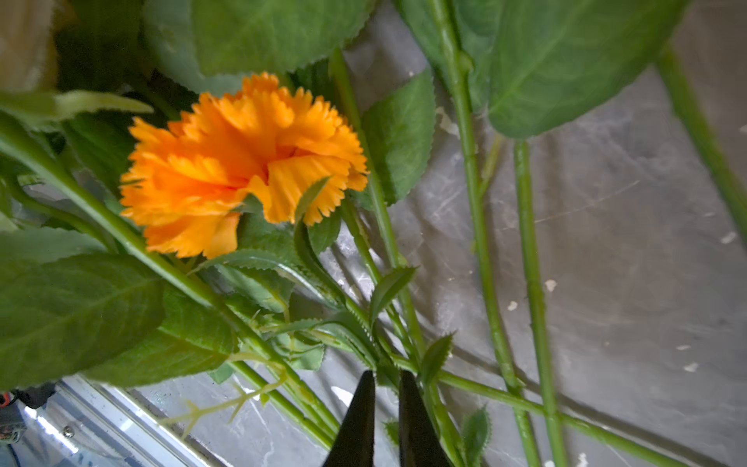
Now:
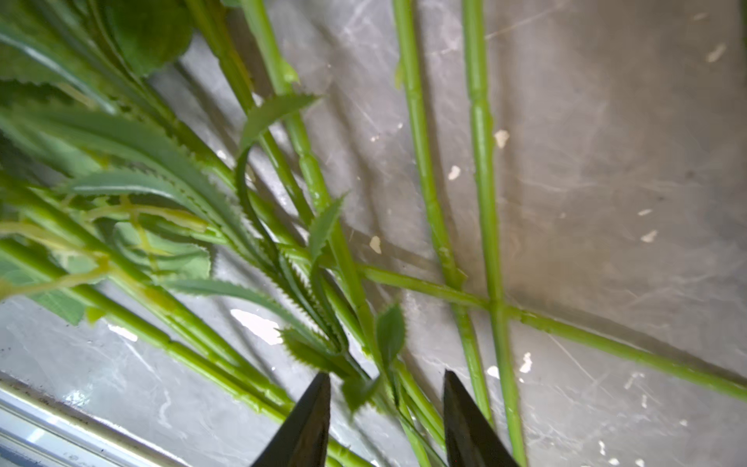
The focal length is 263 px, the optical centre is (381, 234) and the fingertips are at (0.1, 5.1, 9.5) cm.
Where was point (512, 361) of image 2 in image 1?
[568, 459]
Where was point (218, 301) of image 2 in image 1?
[323, 378]
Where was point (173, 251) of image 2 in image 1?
[305, 348]
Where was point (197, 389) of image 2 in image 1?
[296, 444]
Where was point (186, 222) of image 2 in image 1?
[324, 336]
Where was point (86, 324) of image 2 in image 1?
[226, 384]
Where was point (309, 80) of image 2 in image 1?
[407, 240]
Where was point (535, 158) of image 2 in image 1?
[579, 300]
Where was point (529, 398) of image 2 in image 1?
out of view
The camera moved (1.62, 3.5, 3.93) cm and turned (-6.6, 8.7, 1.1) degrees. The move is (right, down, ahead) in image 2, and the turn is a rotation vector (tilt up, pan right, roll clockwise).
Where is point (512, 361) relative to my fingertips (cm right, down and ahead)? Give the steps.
In image 1: (568, 459)
Lens distortion: small, but non-square pixels can throw off triangulation
Estimated depth ≈ 11.8 cm
Right of the camera ≈ 5.9 cm
Down from the camera ≈ 5.3 cm
Offset = (right, down, depth) - fingertips = (5.9, 5.3, 11.8) - (0.1, 5.1, 9.5) = (5.8, 0.2, 2.3) cm
Between the fingers? no
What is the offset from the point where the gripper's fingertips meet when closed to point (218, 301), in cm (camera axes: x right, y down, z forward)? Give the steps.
In image 1: (323, 378)
Lens distortion: small
Corrected for the turn = (323, 378) rotated by (6.6, -8.7, -1.1) degrees = (286, 348)
Parallax in x = 286 - 218 = 68 px
Pixels from centre = 286 - 381 = -95 px
Depth = (focal length * move right - pixels from centre * move ahead) / parallax = (263 * 1.62 - (-95) * 3.93) / 68 = (426.06 - (-373.35)) / 68 = 799.41 / 68 = 11.8 cm
Right of the camera ≈ -7.4 cm
Down from the camera ≈ 2.8 cm
Offset = (right, down, depth) - fingertips = (-7.4, 2.8, 11.8) - (0.1, 5.1, 9.5) = (-7.5, -2.3, 2.3) cm
Between the fingers? no
